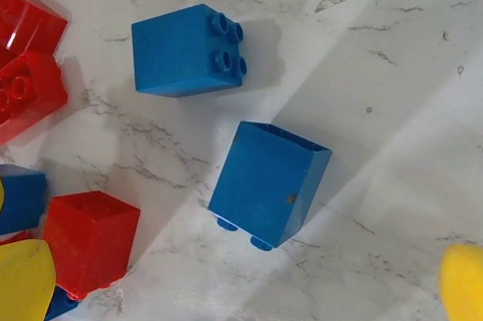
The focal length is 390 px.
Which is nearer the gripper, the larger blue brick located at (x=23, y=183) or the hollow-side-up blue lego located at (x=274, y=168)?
hollow-side-up blue lego
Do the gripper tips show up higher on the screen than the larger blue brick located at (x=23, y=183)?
no
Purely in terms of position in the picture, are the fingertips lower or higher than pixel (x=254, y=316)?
higher
